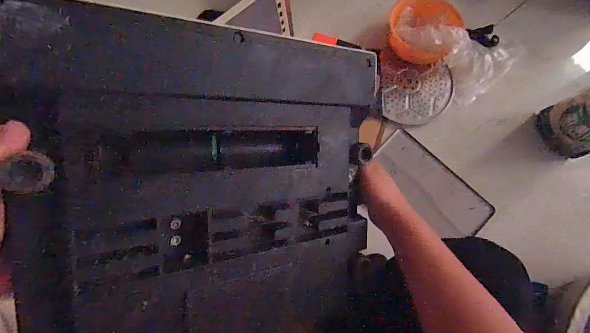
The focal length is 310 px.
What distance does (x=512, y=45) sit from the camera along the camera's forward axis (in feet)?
2.704

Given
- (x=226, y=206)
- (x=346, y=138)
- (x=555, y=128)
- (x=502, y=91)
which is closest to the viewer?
(x=226, y=206)

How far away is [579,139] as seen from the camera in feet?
2.285

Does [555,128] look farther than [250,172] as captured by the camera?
Yes

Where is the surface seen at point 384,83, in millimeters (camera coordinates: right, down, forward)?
(250, -232, 858)

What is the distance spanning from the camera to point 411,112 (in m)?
0.832

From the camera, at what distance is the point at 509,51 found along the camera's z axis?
2.688 ft

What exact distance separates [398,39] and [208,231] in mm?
767

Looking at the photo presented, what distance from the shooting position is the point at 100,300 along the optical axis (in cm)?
24.6

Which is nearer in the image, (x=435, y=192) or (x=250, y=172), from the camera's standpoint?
(x=250, y=172)

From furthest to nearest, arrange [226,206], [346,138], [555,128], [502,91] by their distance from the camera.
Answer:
[502,91] → [555,128] → [346,138] → [226,206]

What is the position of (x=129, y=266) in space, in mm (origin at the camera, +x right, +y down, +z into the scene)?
(-138, 83, 264)

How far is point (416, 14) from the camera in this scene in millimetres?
810

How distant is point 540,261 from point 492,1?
74.2 cm

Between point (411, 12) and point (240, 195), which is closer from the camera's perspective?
point (240, 195)

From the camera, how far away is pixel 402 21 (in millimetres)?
829

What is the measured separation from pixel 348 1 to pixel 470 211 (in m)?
0.658

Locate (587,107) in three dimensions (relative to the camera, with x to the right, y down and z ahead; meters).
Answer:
(0.645, -0.129, 0.660)

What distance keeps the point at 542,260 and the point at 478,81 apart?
0.516 m

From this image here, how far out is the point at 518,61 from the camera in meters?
0.801

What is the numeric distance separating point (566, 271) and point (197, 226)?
917 millimetres

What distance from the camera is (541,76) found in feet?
2.610

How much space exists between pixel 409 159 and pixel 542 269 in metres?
0.458
